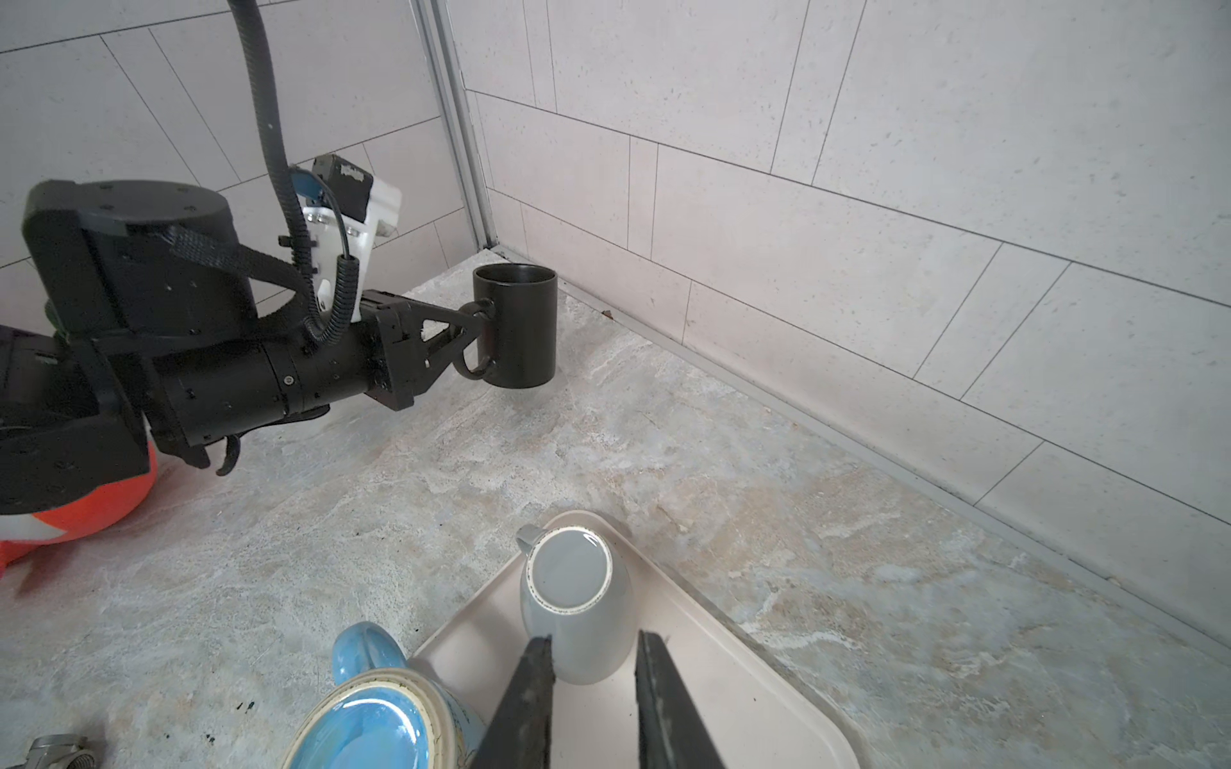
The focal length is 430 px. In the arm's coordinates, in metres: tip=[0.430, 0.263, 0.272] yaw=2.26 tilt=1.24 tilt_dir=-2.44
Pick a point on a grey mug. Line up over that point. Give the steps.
Grey mug: pixel (574, 598)
Spot straight below the gripper: below the picture
Offset right in the picture ≈ -0.014 m
Offset up in the picture ≈ 0.074 m
Picture right, in the arm's axes = (cos(yaw), sin(yaw)) = (cos(2.26), sin(2.26)) = (-0.636, 0.772)
Picture up, in the arm's axes = (-sin(yaw), cos(yaw)) = (-0.772, -0.636)
Move = offset right × picture right + offset up × picture up = -0.014 × (-0.636, 0.772) + 0.074 × (-0.772, -0.636) = (-0.048, -0.058) m
Goal = tip + move = (0.430, 0.263) + (-0.048, -0.058) = (0.382, 0.205) m
Length of the move = √((-0.048)² + (-0.058)²) = 0.075 m
Already lined up (within 0.02 m)? 0.075 ≥ 0.02, so no
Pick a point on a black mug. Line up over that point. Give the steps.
Black mug: pixel (523, 327)
Spot straight below the gripper: below the picture
Offset right in the picture ≈ -0.065 m
Offset up in the picture ≈ 0.301 m
Picture right, in the arm's axes = (cos(yaw), sin(yaw)) = (cos(2.26), sin(2.26)) = (-0.636, 0.772)
Picture up, in the arm's axes = (-sin(yaw), cos(yaw)) = (-0.772, -0.636)
Move = offset right × picture right + offset up × picture up = -0.065 × (-0.636, 0.772) + 0.301 × (-0.772, -0.636) = (-0.191, -0.242) m
Goal = tip + move = (0.430, 0.263) + (-0.191, -0.242) = (0.239, 0.021) m
Length of the move = √((-0.191)² + (-0.242)²) = 0.308 m
Already lined up (within 0.02 m)? 0.308 ≥ 0.02, so no
